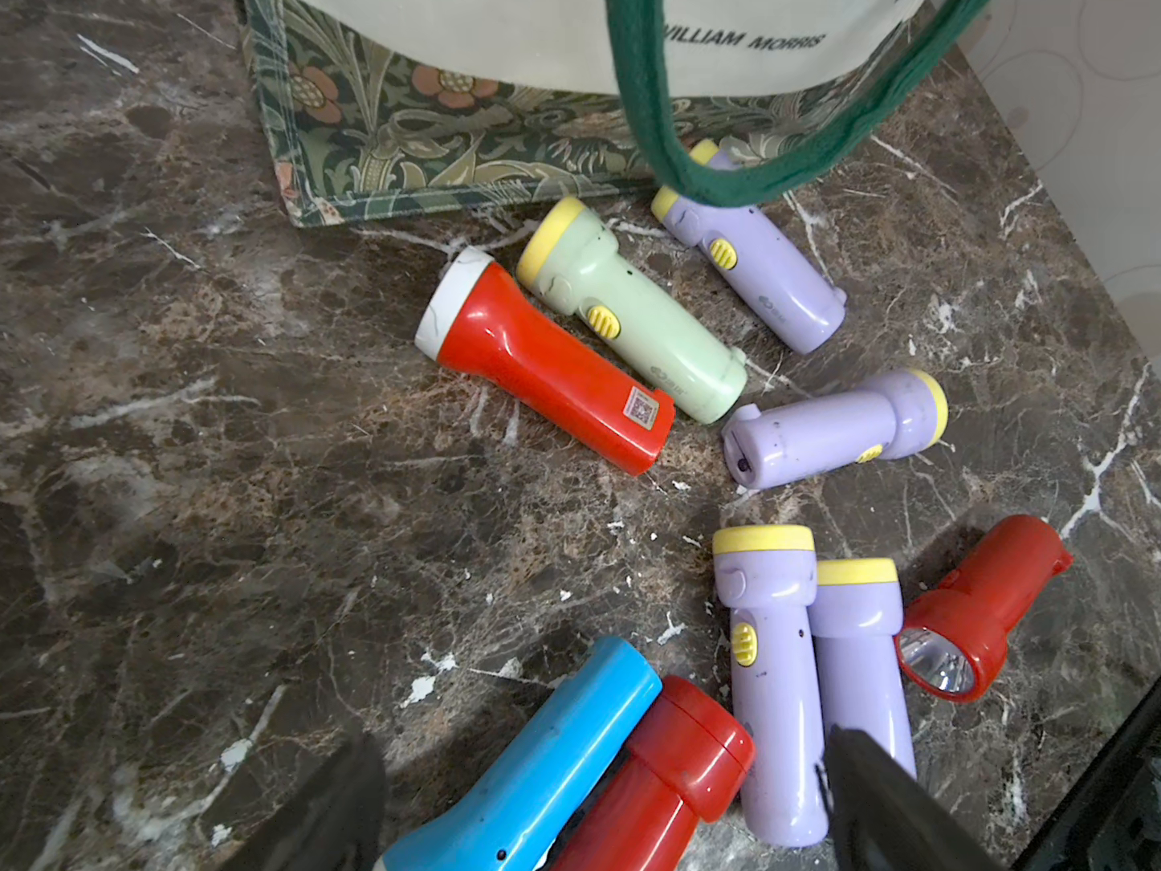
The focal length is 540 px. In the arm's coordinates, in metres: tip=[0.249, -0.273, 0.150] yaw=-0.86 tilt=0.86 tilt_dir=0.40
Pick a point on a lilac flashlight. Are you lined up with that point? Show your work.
Lilac flashlight: pixel (756, 268)
Going straight down, the gripper lands at: (488, 706)
Offset right in the picture ≈ 0.129 m
Offset up in the picture ≈ 0.208 m
Picture right, in the arm's axes = (cos(yaw), sin(yaw)) = (cos(-0.86), sin(-0.86)) = (0.652, -0.758)
Picture up, in the arm's axes = (-sin(yaw), cos(yaw)) = (0.758, 0.652)
Move = offset right × picture right + offset up × picture up = 0.129 × (0.652, -0.758) + 0.208 × (0.758, 0.652) = (0.242, 0.038) m
Target = tip + move = (0.249, -0.273) + (0.242, 0.038) = (0.491, -0.235) m
Length of the move = √(0.242² + 0.038²) = 0.245 m
Lined up (within 0.02 m)? 0.245 ≥ 0.02, so no
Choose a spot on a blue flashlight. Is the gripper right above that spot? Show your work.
Blue flashlight: pixel (524, 791)
Going straight down, the gripper lands at: (488, 706)
Offset right in the picture ≈ 0.009 m
Offset up in the picture ≈ -0.023 m
Picture right, in the arm's axes = (cos(yaw), sin(yaw)) = (cos(-0.86), sin(-0.86)) = (0.652, -0.758)
Picture up, in the arm's axes = (-sin(yaw), cos(yaw)) = (0.758, 0.652)
Move = offset right × picture right + offset up × picture up = 0.009 × (0.652, -0.758) + (-0.023) × (0.758, 0.652) = (-0.012, -0.022) m
Target = tip + move = (0.249, -0.273) + (-0.012, -0.022) = (0.237, -0.295) m
Length of the move = √((-0.012)² + (-0.022)²) = 0.025 m
Lined up (within 0.02 m)? 0.025 ≥ 0.02, so no
